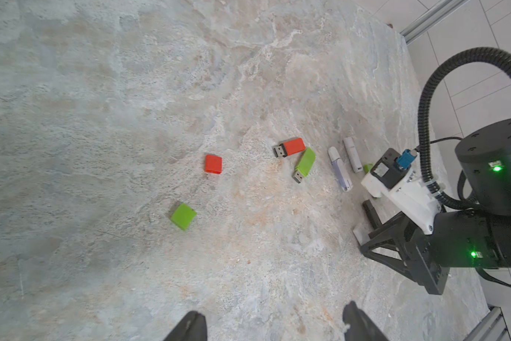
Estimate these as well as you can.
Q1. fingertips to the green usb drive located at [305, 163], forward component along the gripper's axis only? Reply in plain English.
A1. The approach-axis offset between the TCP and the green usb drive located at [305, 163] is 9.4 in.

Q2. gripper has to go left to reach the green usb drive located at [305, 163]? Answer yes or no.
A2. No

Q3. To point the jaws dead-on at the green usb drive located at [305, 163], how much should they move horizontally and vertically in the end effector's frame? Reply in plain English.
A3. The alignment correction needed for the green usb drive located at [305, 163] in the end effector's frame is 1.5 in right and 1.8 in down.

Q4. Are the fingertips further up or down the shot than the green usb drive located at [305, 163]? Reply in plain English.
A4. The fingertips are further down in the shot.

